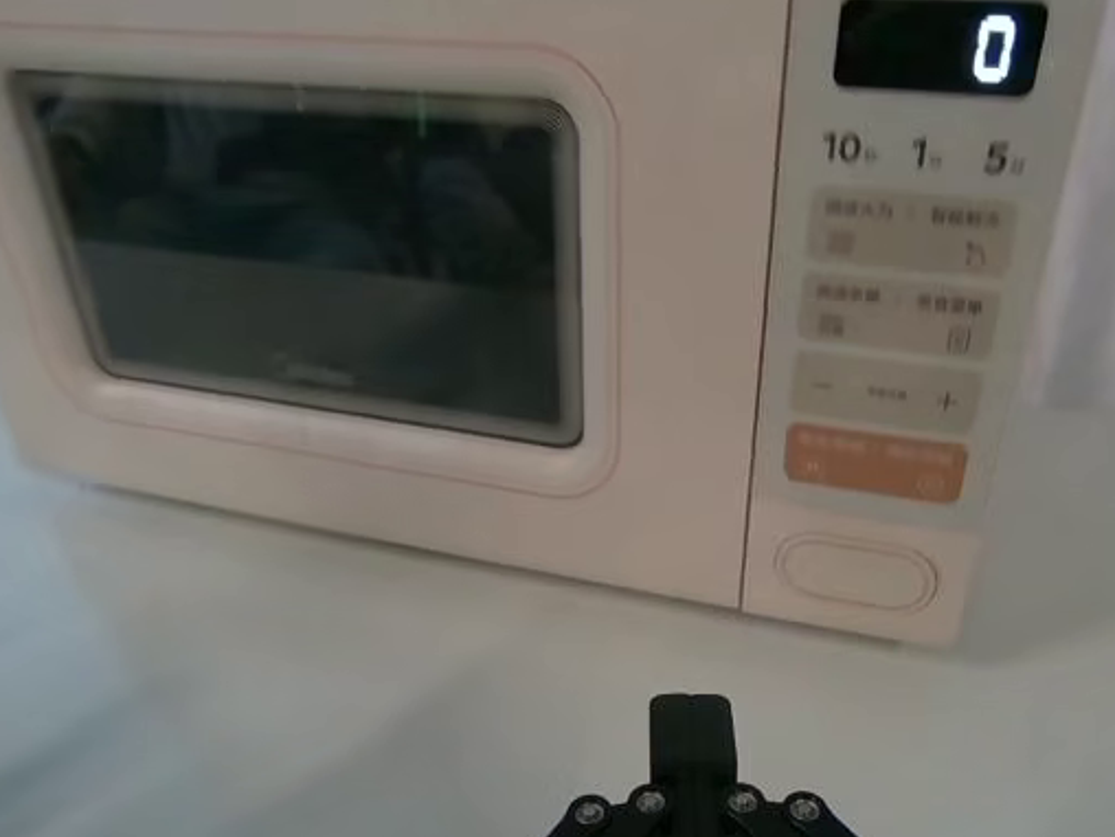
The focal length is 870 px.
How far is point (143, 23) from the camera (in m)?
0.28
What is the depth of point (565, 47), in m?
0.25
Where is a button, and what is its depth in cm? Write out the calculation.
Pixel: (854, 572)
Endpoints: (777, 561), (935, 585)
Size in the image = √((935 - 777)² + (585 - 561)²) = 160 px
Actual size ≈ 5.6 cm
Distance from the camera = focal length · actual size / size in the image = 870 · 5.6 / 160 = 30.4 cm
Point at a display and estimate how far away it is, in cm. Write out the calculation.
Pixel: (898, 40)
Endpoints: (839, 43), (1041, 49)
Size in the image = √((1041 - 839)² + (49 - 43)²) = 202 px
Actual size ≈ 5.1 cm
Distance from the camera = focal length · actual size / size in the image = 870 · 5.1 / 202 = 22.0 cm
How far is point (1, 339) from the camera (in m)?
0.38
